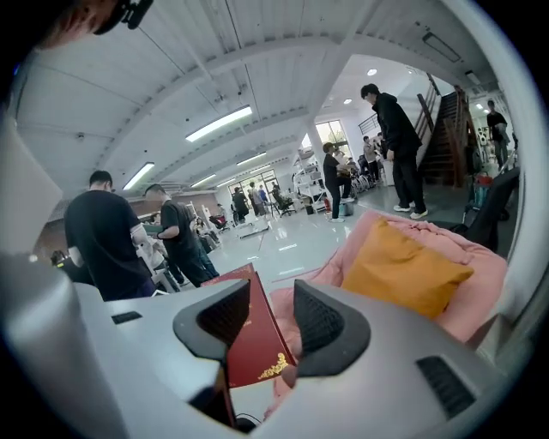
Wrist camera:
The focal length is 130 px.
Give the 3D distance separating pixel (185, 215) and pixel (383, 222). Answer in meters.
approximately 1.62 m
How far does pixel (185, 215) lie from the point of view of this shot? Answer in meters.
approximately 1.26 m
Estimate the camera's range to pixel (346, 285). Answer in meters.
approximately 0.47 m
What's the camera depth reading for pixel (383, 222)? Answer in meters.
approximately 0.43 m
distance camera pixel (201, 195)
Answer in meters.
approximately 4.64 m
